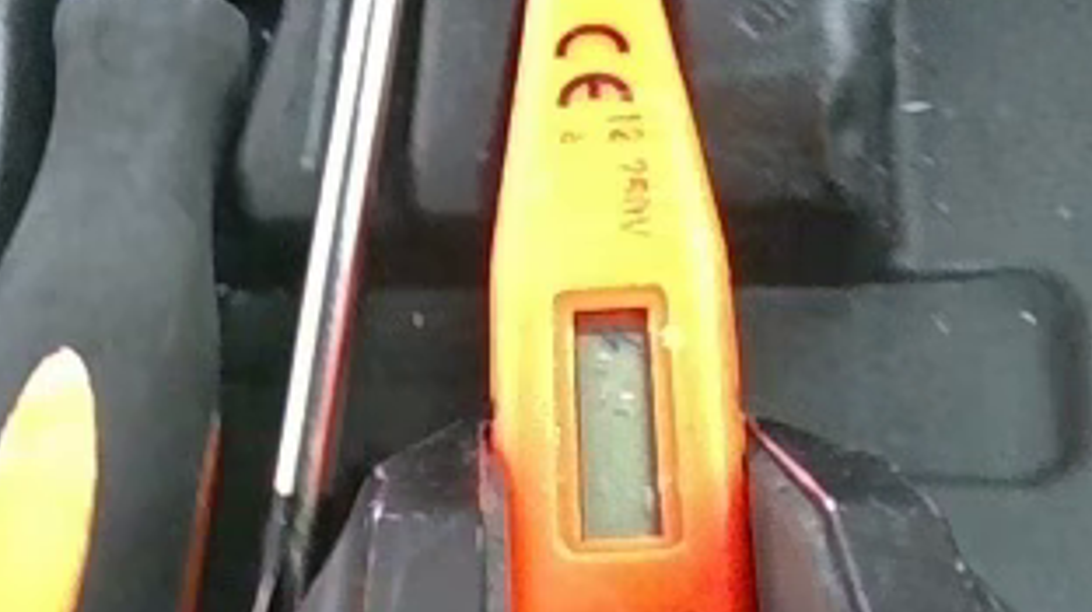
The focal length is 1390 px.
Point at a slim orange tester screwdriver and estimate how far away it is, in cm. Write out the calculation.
Pixel: (642, 610)
Edge pixels: (505, 487), (746, 479)
Size in the image = sqrt((746 - 505)^2 + (487 - 479)^2) = 241 px
True size: about 1.6 cm
Depth = focal length * true size / size in the image = 1390 * 1.6 / 241 = 9.2 cm
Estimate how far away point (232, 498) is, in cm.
12.4
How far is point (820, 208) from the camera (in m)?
0.11
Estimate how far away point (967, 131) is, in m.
0.12
